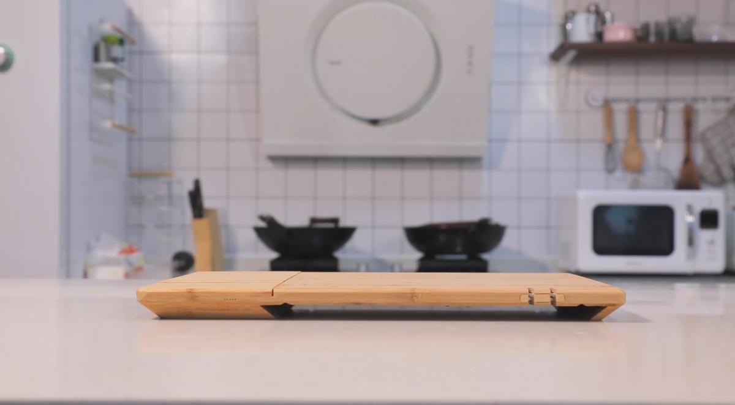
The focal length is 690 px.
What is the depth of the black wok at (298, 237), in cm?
219.1
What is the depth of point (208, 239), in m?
2.359
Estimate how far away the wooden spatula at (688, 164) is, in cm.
257.8
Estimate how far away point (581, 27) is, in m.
2.479
